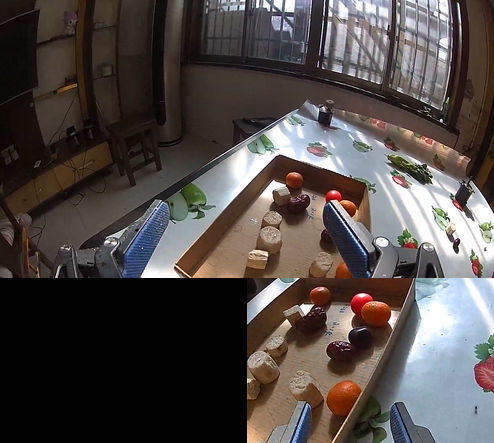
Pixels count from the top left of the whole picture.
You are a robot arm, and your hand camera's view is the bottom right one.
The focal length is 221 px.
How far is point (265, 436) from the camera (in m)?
0.195
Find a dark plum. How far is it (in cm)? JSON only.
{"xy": [360, 337], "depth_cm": 24.2}
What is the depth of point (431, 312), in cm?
27.3
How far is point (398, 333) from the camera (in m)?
0.246
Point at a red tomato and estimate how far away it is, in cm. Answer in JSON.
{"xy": [362, 303], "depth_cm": 28.0}
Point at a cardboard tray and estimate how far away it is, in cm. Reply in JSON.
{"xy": [388, 346], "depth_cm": 20.9}
